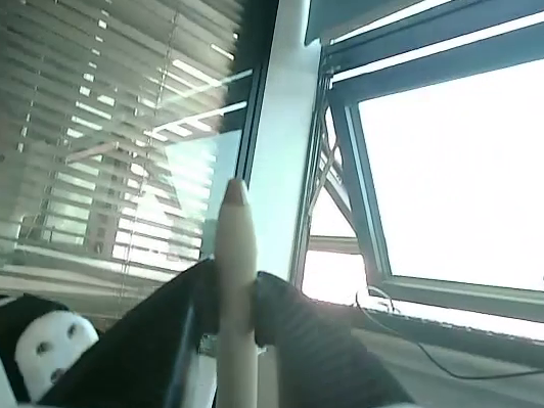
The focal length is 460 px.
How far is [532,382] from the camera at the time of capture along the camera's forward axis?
435 millimetres

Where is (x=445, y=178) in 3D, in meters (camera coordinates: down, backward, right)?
(-0.054, -0.968, 0.361)

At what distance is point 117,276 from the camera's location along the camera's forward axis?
0.750m

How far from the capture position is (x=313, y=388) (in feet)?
0.285

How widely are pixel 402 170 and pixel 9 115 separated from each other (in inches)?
30.62

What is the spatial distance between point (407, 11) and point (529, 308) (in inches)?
23.20

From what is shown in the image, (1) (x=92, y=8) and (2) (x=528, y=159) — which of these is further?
(2) (x=528, y=159)

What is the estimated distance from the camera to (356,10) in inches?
36.30

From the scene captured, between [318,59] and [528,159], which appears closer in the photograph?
[528,159]

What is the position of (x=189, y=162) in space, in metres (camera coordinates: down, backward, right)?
(-0.078, -0.852, -0.153)

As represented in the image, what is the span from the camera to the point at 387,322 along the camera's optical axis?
56.1cm

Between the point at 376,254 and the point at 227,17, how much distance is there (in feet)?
2.034

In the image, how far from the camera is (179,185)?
2.739 ft

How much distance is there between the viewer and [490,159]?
2.937 ft

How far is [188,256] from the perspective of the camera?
839 mm

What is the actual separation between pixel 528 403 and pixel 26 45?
30.86 inches

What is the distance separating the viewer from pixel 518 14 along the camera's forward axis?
78.7 centimetres

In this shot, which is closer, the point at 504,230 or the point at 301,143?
the point at 504,230

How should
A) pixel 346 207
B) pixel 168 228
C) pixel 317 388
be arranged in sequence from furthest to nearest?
pixel 346 207 → pixel 168 228 → pixel 317 388

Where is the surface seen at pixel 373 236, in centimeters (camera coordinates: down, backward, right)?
(7.7, -109.3, 24.0)

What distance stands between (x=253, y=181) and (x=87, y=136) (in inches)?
12.76

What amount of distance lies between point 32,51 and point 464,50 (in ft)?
2.476

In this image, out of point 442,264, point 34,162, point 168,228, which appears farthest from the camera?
point 442,264
